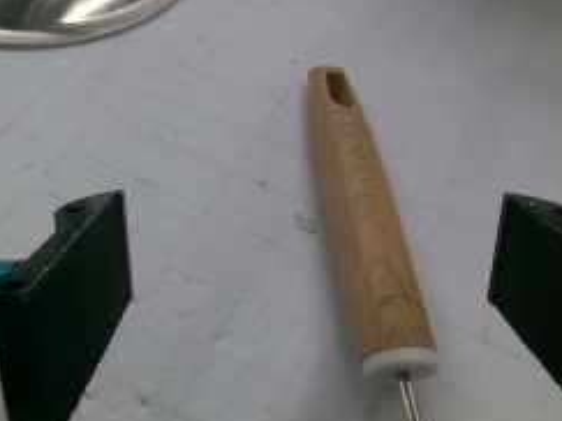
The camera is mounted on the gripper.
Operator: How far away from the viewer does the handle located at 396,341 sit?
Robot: 127 mm.
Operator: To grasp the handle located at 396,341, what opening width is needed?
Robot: 20 mm
